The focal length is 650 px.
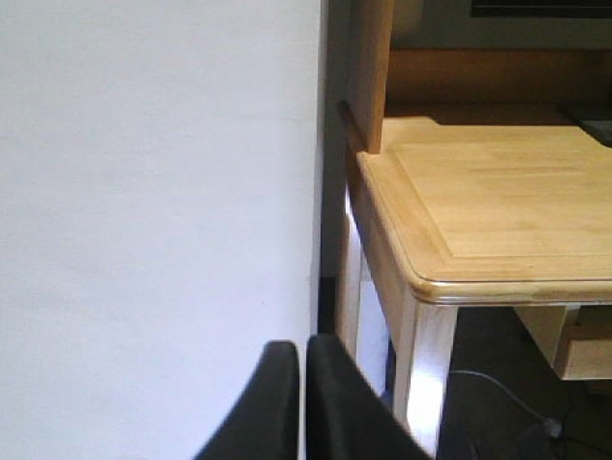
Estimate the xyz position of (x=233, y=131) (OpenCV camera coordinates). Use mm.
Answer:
(-85, -116, 771)

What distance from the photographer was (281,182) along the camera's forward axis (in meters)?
0.805

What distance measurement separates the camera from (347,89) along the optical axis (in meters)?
0.910

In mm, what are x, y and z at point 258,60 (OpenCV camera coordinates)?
(-53, -191, 736)

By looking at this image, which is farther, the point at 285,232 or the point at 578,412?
the point at 578,412

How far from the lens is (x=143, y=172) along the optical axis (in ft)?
2.581

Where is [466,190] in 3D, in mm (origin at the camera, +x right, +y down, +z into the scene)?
(174, -43, 711)

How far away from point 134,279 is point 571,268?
1.743 feet

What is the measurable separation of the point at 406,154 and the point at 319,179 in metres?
0.110

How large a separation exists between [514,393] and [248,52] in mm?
1129

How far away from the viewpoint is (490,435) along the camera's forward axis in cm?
142.0

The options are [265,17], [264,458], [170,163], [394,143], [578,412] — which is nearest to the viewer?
[264,458]

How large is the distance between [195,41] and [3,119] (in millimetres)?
237

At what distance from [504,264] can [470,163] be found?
0.234 metres

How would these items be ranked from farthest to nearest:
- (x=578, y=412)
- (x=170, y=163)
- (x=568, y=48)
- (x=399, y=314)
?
(x=578, y=412) > (x=568, y=48) > (x=170, y=163) > (x=399, y=314)

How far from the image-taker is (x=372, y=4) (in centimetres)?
75.5

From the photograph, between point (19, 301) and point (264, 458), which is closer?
point (264, 458)

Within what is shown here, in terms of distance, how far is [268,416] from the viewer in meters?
0.089

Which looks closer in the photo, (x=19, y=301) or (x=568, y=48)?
(x=19, y=301)

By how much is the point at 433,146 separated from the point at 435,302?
13.07 inches

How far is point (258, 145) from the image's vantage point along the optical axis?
2.563ft

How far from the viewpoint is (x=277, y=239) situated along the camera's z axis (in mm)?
840

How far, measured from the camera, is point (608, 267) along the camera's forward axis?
574 mm
